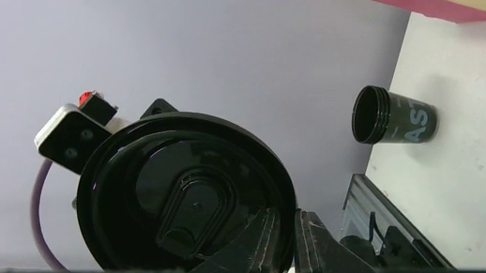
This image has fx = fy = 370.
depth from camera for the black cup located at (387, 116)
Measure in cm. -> About 53.4 cm
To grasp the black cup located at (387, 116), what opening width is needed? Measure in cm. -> About 7.1 cm
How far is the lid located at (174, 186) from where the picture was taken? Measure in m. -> About 0.152 m
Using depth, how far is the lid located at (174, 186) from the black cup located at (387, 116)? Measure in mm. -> About 431 mm
